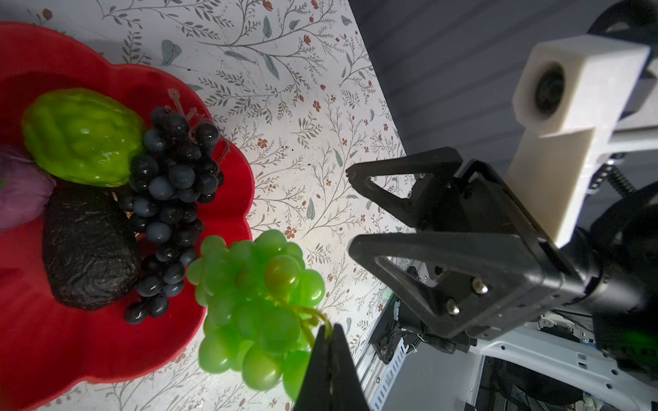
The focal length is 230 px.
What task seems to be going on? Moving green grapes into or out of the red dish
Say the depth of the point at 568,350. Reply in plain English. The estimated depth of the point at 568,350 from the camera is 33.3 cm.
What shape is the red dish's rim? Scalloped, like flower petals
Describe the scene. A gripper at the bottom edge holds a bunch of green grapes by the stem, next to a red dish containing dark grapes, a dark avocado-like item, a bumpy green fruit and something purple. The dish sits on a white surface with a floral and leaf pattern. Another black robot gripper with a white camera-like part is on the right, in front of a grey ridged background.
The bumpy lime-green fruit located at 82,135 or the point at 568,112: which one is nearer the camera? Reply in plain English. In the depth comparison of the bumpy lime-green fruit located at 82,135 and the point at 568,112, the closer one is the point at 568,112.
